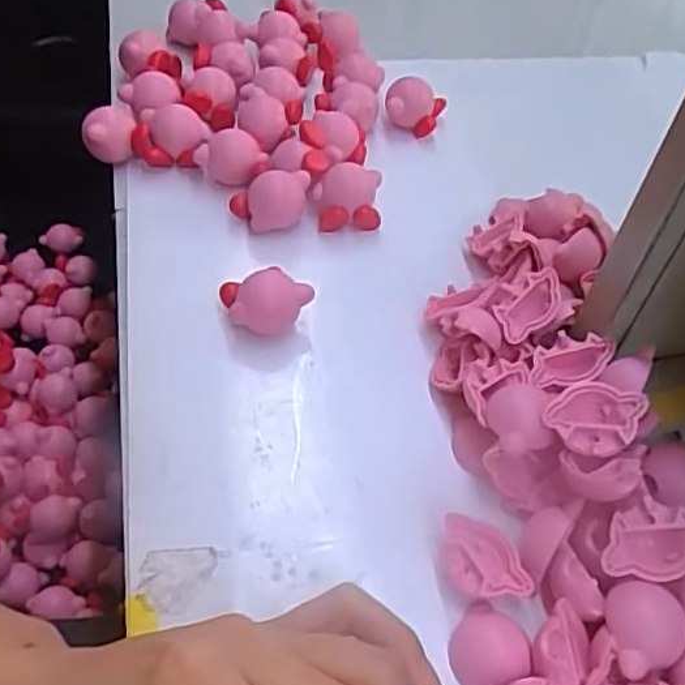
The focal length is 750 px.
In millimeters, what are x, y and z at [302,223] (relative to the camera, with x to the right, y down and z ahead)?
(-21, -61, 388)

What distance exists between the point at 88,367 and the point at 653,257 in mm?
467

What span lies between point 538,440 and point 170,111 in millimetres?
280

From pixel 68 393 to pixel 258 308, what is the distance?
12.67 inches

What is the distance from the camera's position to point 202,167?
1.335ft

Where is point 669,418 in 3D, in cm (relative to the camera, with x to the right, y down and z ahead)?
(13.8, 3.2, 31.5)

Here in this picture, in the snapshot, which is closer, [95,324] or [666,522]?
[666,522]

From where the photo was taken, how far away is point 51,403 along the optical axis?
59.3 centimetres

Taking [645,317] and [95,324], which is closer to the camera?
[645,317]

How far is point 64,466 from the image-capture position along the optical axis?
1.842ft

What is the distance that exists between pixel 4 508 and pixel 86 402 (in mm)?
102

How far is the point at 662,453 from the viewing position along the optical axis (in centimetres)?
29.5

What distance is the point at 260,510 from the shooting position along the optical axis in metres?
0.294

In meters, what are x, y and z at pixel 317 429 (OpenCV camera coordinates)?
(-0.011, 0.037, 0.320)

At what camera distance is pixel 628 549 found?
0.264m

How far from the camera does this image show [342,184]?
0.387 m

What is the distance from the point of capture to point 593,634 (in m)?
0.260

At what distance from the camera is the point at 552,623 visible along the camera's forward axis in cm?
25.5

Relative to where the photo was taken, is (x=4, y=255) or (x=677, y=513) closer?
(x=677, y=513)

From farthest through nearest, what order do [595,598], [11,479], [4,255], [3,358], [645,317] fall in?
[4,255] > [3,358] > [11,479] > [645,317] > [595,598]

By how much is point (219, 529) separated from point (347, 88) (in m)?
0.263

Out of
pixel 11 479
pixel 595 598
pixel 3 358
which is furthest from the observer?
pixel 3 358

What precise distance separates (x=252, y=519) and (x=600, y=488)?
130 millimetres
